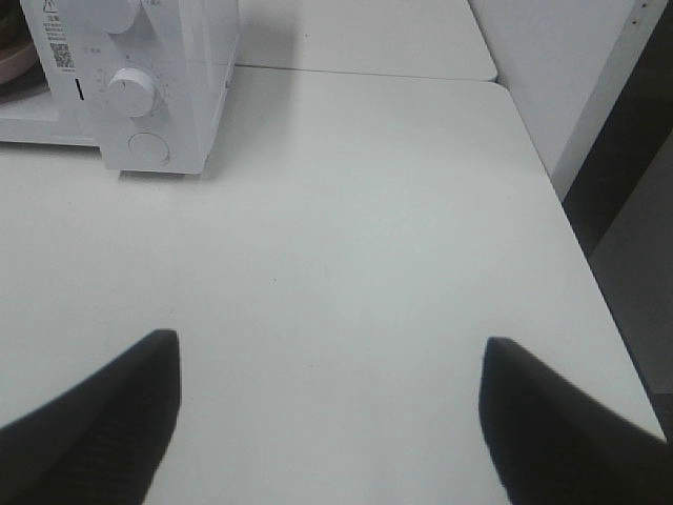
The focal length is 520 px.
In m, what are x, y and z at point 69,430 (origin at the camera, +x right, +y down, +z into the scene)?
(-0.037, 0.027, 0.073)

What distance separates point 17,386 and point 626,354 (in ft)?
1.451

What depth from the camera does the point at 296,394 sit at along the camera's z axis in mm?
369

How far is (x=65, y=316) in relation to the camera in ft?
1.315

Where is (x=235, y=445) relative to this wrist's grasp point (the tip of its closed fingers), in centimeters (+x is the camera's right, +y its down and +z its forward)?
(-6.6, 10.6, 22.2)

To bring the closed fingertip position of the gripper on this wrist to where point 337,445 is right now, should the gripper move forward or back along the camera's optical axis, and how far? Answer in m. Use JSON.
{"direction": "forward", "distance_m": 0.225}

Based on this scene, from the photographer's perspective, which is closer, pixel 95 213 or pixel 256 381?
pixel 256 381

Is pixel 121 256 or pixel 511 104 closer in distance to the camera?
pixel 121 256

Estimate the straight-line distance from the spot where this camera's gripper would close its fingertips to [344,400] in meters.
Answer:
0.262

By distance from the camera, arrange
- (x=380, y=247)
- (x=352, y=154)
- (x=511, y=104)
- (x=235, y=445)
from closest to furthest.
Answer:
(x=235, y=445), (x=380, y=247), (x=352, y=154), (x=511, y=104)

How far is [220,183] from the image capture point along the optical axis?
1.689ft

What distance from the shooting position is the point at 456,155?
1.882 feet

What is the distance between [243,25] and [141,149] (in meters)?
0.344

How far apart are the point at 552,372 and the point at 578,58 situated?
0.489 metres

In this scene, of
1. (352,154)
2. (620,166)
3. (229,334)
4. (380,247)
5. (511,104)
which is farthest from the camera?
(620,166)

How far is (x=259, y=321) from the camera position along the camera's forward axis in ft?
1.341

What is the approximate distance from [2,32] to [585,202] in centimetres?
117.3

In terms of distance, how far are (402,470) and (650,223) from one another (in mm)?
975

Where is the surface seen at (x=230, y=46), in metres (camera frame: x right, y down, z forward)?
(-0.123, -0.215, 0.609)

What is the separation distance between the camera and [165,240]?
460mm

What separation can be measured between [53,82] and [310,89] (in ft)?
0.964

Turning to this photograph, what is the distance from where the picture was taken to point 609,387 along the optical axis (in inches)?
15.29

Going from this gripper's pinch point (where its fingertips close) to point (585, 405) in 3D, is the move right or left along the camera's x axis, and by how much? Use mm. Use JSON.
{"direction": "right", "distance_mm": 43}

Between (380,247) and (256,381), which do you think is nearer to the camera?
(256,381)

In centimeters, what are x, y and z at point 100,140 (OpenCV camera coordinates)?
(-21.1, -8.3, 47.2)

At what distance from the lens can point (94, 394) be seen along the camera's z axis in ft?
0.276

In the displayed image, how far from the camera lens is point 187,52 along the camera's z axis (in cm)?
42.1
